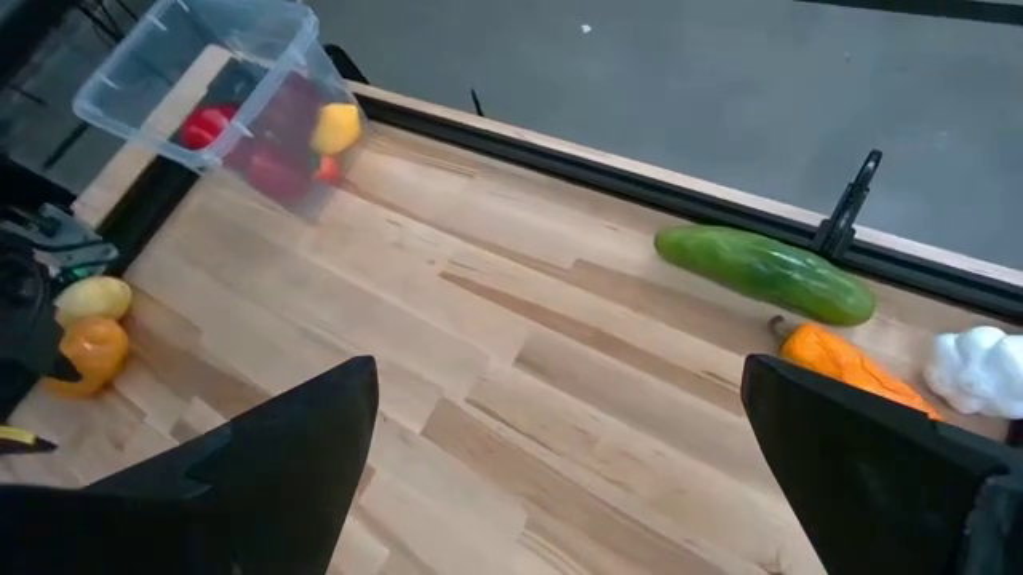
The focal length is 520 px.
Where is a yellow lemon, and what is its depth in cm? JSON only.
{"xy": [336, 134], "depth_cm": 56.7}
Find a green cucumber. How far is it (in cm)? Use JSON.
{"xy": [779, 273], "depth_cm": 38.3}
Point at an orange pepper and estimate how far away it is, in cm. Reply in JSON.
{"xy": [93, 342], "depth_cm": 54.6}
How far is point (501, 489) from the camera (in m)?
0.41
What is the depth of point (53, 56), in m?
2.68
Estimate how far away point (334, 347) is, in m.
0.51
